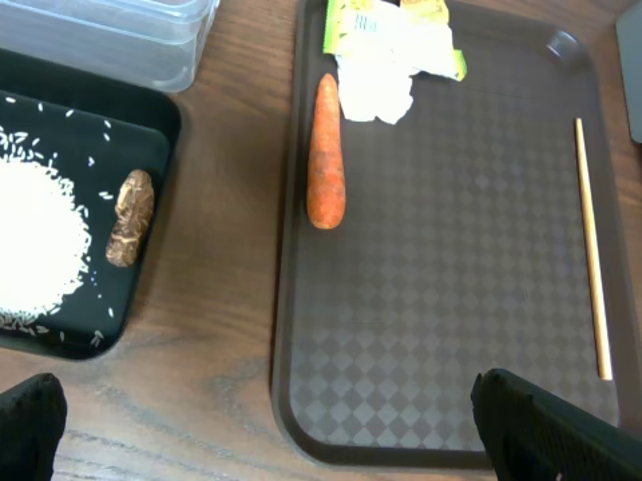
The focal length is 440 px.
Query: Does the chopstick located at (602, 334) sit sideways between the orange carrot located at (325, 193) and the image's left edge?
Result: no
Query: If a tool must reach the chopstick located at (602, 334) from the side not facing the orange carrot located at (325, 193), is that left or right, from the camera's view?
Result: right
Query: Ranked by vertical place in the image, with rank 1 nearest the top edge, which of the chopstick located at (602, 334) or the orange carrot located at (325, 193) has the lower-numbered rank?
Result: the orange carrot
